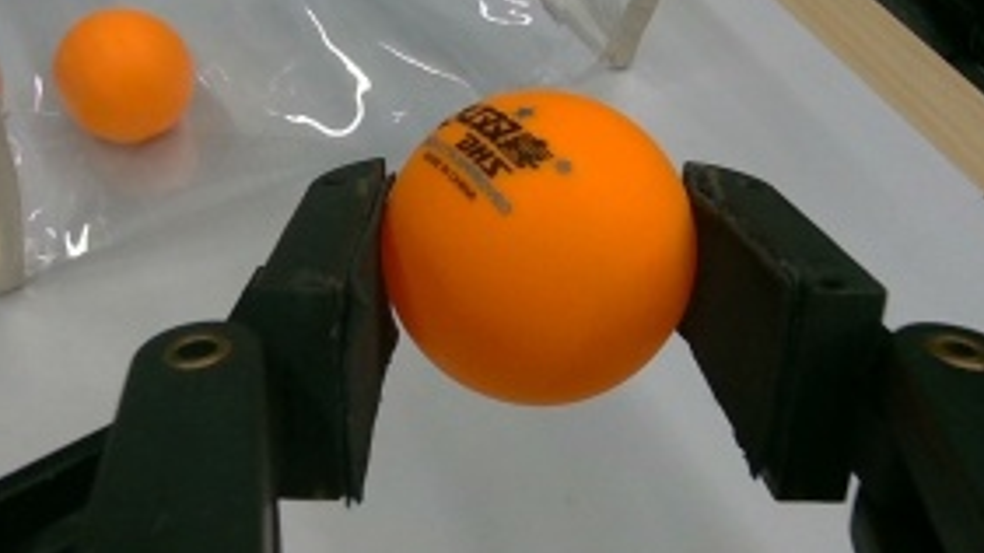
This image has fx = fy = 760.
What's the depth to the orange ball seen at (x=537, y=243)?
About 7.0 centimetres.

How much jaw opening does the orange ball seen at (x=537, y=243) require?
3.2 centimetres, roughly.

